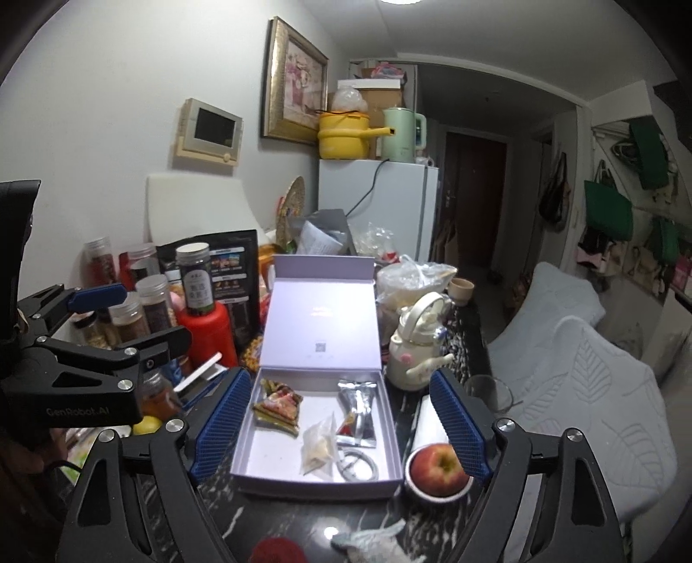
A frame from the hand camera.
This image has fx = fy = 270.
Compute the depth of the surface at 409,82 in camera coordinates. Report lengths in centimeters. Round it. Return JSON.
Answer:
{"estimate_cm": 128}
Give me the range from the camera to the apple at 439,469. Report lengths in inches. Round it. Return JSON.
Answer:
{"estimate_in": 10}
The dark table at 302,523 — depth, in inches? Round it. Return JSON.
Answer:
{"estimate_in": 10}
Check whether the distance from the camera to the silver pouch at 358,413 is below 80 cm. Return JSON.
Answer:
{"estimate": true}
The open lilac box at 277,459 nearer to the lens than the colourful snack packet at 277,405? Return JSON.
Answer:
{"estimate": true}
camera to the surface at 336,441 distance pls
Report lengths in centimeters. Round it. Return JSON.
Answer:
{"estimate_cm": 34}
